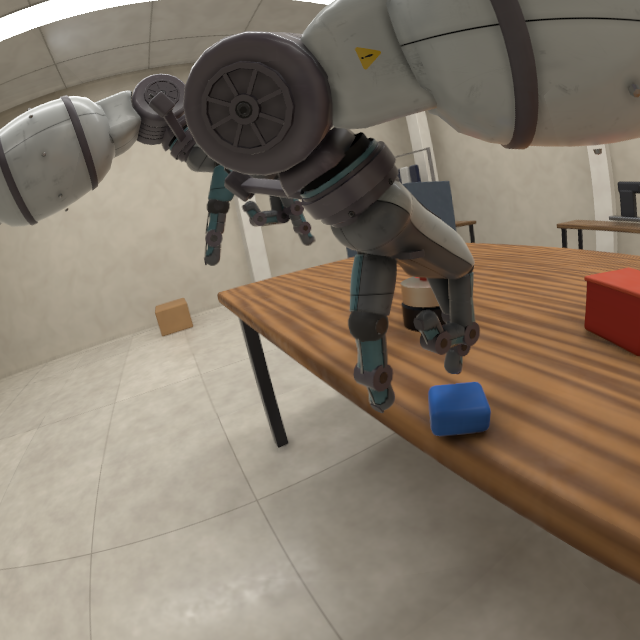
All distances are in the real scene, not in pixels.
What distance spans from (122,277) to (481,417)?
5.170 meters

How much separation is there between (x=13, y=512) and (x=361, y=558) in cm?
188.2

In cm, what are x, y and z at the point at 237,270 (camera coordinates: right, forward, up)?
(-132.2, 516.2, 79.3)

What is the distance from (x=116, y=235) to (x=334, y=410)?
4286mm

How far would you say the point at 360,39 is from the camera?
10.6 cm

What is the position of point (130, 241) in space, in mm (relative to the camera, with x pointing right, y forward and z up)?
(-2826, 4296, 1171)

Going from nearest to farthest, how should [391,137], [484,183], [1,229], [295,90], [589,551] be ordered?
[295,90]
[589,551]
[1,229]
[484,183]
[391,137]

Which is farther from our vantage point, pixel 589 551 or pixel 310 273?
pixel 310 273

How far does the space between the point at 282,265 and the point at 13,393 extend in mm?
4578

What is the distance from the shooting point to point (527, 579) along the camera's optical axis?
0.628 m

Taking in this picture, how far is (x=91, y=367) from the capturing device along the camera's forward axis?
3.305m

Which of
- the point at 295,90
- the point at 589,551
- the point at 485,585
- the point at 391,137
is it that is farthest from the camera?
the point at 391,137

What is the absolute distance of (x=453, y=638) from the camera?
53.6 centimetres

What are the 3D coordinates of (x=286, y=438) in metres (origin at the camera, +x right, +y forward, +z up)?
(-0.165, 1.559, -0.584)

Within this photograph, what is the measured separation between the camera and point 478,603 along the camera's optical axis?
0.617 meters

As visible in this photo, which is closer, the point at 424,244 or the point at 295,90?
the point at 295,90

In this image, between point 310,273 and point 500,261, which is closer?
point 500,261

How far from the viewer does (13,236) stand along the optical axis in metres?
3.350

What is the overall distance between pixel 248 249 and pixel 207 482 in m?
4.072

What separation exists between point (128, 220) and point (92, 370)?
91.23 inches

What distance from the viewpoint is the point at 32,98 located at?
2912mm

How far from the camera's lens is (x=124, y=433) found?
1.843 m

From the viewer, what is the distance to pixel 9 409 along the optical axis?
94.15 inches
